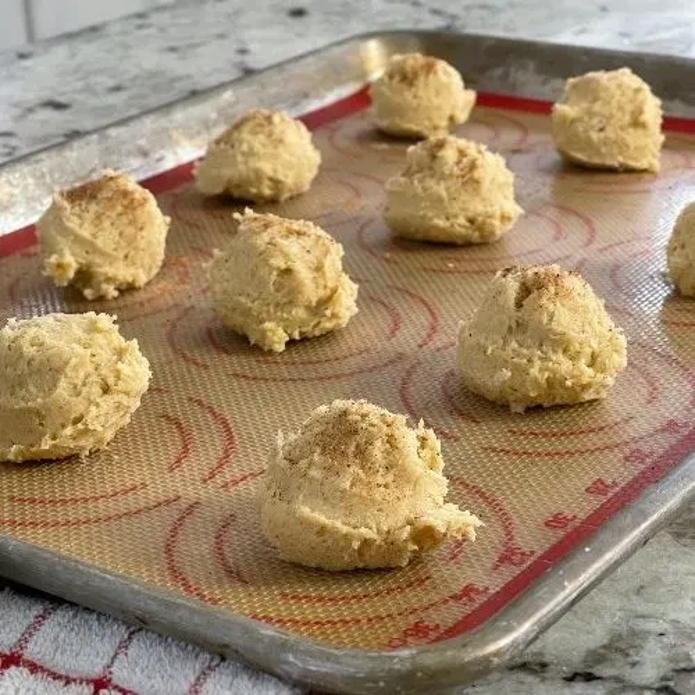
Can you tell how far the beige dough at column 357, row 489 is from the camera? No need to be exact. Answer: 52 cm.
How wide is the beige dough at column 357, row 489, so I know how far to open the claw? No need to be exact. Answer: 5 cm.
